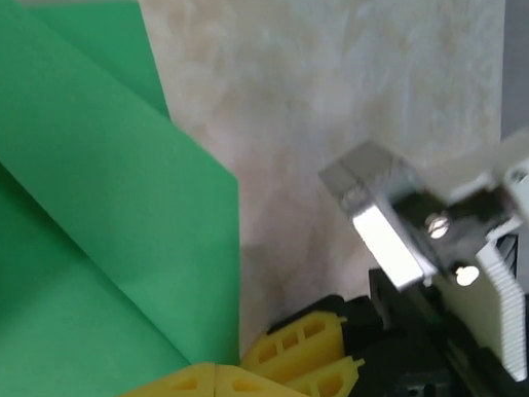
Query: how far is the hand from the paper at pixel (75, 244) at the finger tips
Result: approx. 0.060 m
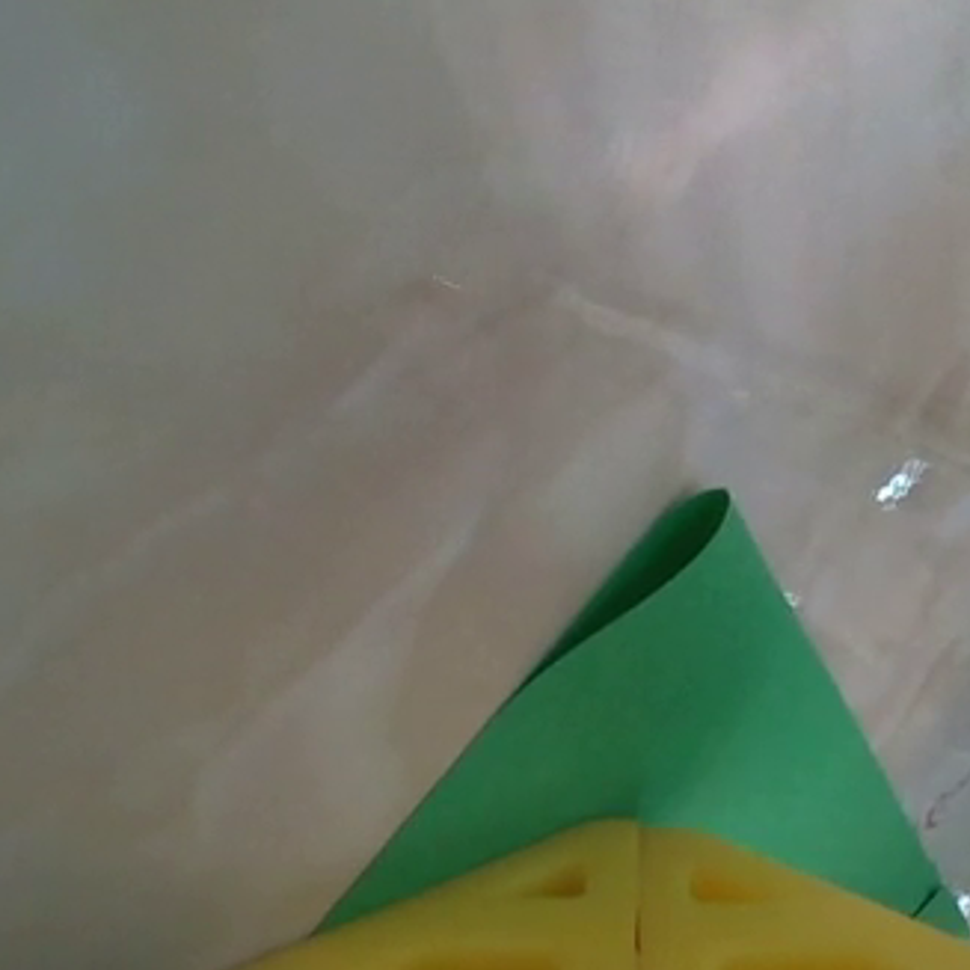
Query: how far is the hand from the paper at pixel (695, 686) at the finger tips
Result: approx. 0.018 m
